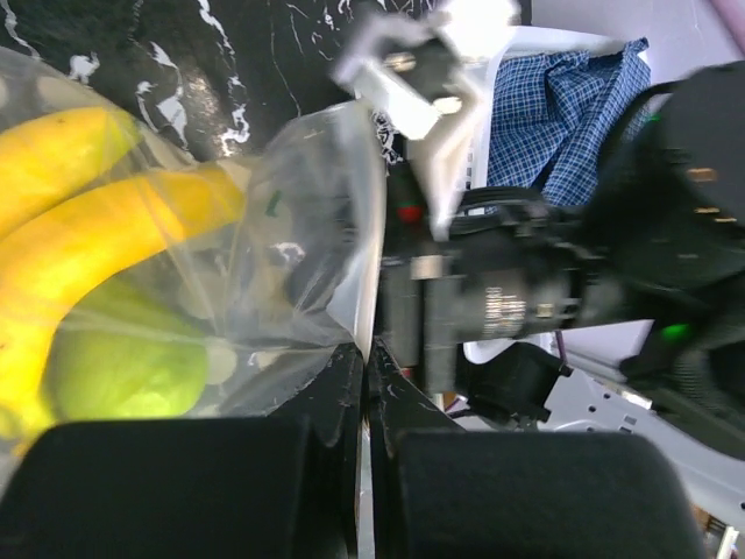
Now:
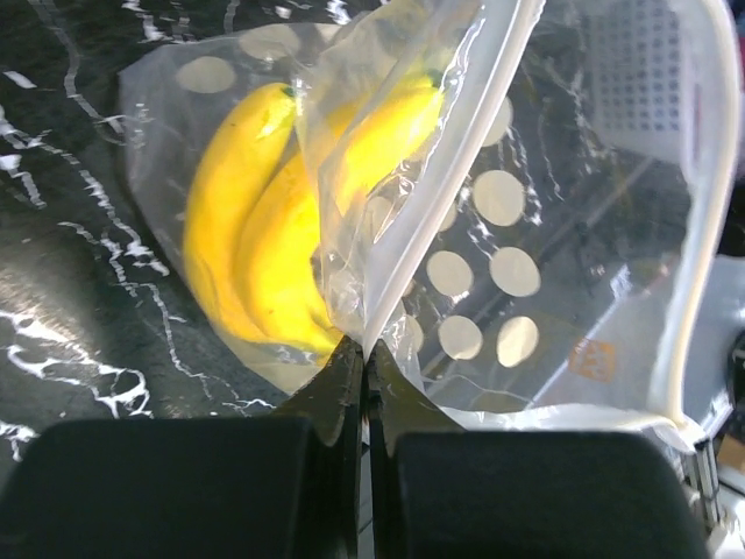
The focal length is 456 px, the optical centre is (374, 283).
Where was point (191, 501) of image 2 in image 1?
on the gripper
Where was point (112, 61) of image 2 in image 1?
out of view
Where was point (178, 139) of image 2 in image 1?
out of view
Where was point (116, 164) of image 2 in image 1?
out of view
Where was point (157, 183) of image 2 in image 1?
out of view
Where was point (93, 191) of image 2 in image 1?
out of view
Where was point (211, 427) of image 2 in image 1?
on the gripper
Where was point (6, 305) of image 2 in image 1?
out of view
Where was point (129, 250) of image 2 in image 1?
out of view
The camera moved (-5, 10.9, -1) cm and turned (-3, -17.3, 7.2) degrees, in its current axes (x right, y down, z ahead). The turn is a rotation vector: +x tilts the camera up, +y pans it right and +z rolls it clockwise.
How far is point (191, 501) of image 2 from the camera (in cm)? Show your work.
In image 1: it moves with the camera, so can't triangulate
Depth by eye ≈ 3.1 cm
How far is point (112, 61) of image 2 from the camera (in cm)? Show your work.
In image 1: out of view, so can't triangulate
Depth by eye ≈ 23.2 cm
